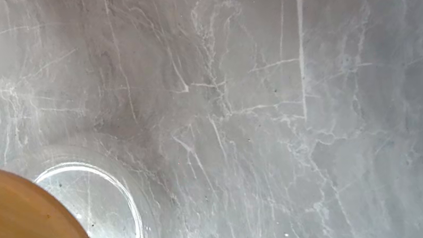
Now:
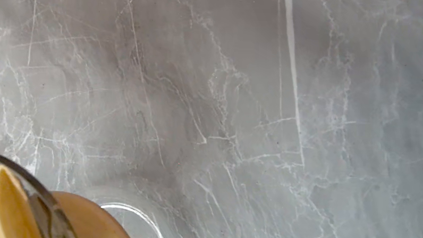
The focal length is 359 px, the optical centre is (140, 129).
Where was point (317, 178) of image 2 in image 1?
[321, 133]
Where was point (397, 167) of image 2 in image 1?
[416, 119]
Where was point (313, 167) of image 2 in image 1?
[317, 120]
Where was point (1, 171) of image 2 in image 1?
moved
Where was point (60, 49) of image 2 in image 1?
out of view
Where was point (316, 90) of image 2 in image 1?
[326, 23]
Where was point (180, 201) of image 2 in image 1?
[156, 162]
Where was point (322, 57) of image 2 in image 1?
out of view
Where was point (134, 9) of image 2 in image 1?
out of view
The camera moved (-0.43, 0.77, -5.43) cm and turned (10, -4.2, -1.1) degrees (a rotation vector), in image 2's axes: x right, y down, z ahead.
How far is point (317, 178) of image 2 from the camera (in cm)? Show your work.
In image 1: (321, 133)
Lens distortion: small
With the camera's turn undone = (321, 133) rotated by (-10, 4.2, 1.1) degrees = (358, 202)
Disparity in x = 358 - 317 = 41 px
Pixels from centre = 358 - 140 = 218 px
Depth = (focal length * move right - pixels from centre * move ahead) / disparity = (359 * (-0.43) - 218 * (-5.43)) / 41 = (-154.37 - (-1183.74)) / 41 = 1029.37 / 41 = 25.1 cm
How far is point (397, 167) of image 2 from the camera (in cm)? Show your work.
In image 1: (416, 119)
Lens distortion: small
With the camera's turn undone = (416, 119) rotated by (-10, 4.2, 1.1) degrees = (464, 189)
Disparity in x = 464 - 397 = 67 px
Pixels from centre = 464 - 140 = 324 px
Depth = (focal length * move right - pixels from centre * move ahead) / disparity = (359 * (-0.43) - 324 * (-5.43)) / 67 = (-154.37 - (-1759.32)) / 67 = 1604.95 / 67 = 24.0 cm
